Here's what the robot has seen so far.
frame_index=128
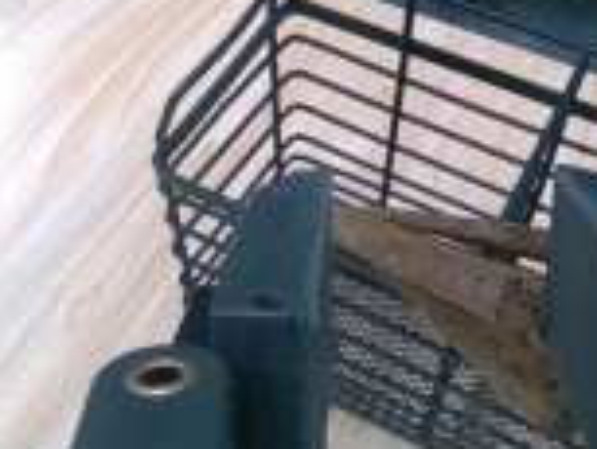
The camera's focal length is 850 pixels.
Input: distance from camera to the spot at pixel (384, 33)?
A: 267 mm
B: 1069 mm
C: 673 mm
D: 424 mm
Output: A: 267 mm
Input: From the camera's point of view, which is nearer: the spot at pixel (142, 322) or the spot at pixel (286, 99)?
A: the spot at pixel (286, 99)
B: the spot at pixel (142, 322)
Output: B: the spot at pixel (142, 322)
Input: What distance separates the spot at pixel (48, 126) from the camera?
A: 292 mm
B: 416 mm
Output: B: 416 mm
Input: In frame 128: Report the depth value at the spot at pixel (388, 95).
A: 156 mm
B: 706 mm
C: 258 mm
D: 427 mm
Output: D: 427 mm
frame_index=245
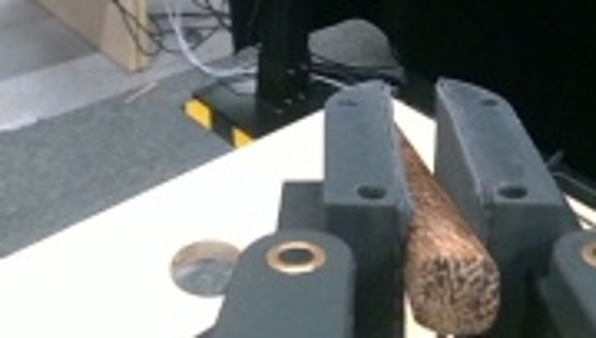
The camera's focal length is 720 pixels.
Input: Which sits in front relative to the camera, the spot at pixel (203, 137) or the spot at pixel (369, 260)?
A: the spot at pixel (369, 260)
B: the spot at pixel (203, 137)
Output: A: the spot at pixel (369, 260)
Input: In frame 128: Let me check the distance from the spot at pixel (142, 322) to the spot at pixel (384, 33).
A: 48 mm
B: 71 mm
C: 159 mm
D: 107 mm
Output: C: 159 mm
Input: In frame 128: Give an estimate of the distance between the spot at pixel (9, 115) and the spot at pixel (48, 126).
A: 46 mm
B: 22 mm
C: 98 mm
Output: B: 22 mm
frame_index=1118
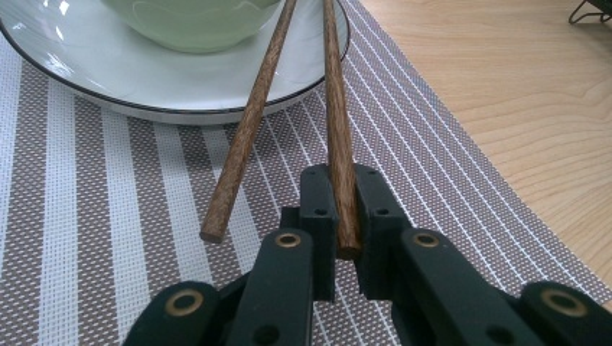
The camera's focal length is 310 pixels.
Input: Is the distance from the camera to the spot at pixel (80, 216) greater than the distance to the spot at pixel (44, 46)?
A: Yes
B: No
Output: B: No
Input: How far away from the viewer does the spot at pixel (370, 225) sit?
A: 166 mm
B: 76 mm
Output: B: 76 mm
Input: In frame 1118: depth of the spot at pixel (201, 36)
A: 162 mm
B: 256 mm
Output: A: 162 mm
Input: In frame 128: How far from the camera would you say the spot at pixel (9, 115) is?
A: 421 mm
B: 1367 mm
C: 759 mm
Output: A: 421 mm
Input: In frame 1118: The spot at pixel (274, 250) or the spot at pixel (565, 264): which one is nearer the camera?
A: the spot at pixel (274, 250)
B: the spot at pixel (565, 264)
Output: A: the spot at pixel (274, 250)
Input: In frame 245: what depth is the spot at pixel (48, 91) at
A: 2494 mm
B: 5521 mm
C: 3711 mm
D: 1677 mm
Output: D: 1677 mm
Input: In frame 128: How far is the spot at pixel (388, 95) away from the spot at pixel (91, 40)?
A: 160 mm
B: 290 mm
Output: A: 160 mm
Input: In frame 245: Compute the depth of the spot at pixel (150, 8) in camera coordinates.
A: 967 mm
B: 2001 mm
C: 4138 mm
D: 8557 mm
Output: B: 2001 mm
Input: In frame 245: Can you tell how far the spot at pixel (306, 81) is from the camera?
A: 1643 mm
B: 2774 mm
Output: A: 1643 mm
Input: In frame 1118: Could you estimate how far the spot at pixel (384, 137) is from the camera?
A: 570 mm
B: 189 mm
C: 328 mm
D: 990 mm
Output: B: 189 mm
